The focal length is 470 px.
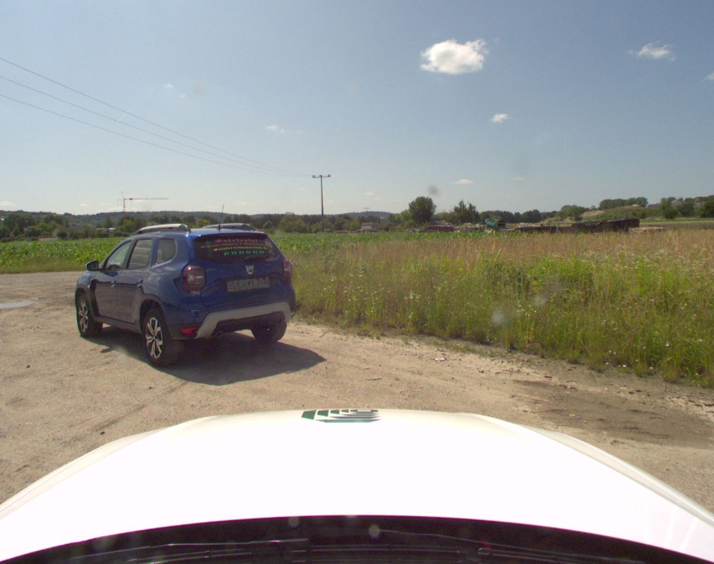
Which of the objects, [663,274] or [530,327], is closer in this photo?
[530,327]

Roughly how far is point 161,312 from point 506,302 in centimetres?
470

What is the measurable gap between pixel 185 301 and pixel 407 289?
12.2 feet

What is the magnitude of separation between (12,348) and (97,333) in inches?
43.9

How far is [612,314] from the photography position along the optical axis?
5762 mm

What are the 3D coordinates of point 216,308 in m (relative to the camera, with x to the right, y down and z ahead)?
(-1.60, 0.29, 5.29)

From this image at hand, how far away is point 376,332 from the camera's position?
22.7 feet

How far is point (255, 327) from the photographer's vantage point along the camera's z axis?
6605 millimetres

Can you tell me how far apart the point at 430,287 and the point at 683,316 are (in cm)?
333

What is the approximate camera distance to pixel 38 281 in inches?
625

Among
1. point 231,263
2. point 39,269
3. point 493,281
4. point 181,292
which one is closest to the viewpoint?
point 181,292

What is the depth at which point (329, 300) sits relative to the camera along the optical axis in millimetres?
8944

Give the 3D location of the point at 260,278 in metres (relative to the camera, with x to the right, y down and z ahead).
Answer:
(-1.19, -0.05, 5.62)

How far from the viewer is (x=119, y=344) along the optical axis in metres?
6.75

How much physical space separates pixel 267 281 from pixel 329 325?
2189mm

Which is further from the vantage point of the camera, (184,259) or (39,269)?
(39,269)

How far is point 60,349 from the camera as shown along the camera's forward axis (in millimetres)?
6484

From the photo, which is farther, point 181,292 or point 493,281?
point 493,281

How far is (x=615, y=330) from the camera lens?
5569mm

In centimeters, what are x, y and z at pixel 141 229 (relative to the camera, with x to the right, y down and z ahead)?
(-304, -73, 638)

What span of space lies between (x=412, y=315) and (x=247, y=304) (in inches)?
110

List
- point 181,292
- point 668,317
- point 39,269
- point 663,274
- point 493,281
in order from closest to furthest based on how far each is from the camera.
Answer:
point 181,292, point 668,317, point 663,274, point 493,281, point 39,269

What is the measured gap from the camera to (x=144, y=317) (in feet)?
19.3
